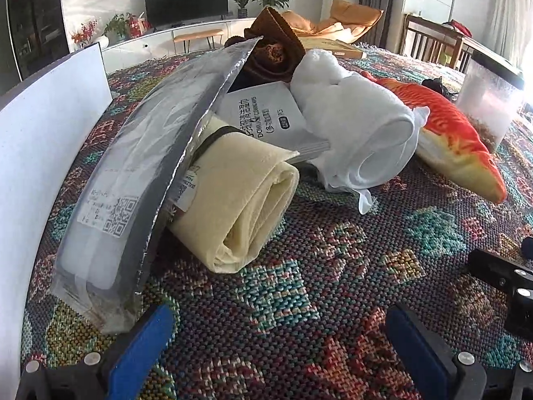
Input: Give an estimate of the distance between the cream cloth located at (245, 179) and the white towel located at (370, 130). No need to be exact.
Output: Measured in 3D, the distance from the cream cloth located at (245, 179) to the white towel located at (370, 130) is 3 inches.
Input: Depth comparison between the cream cloth located at (245, 179) and the white towel located at (370, 130): which is farther?
Output: Of the cream cloth located at (245, 179) and the white towel located at (370, 130), the one farther from the camera is the white towel.
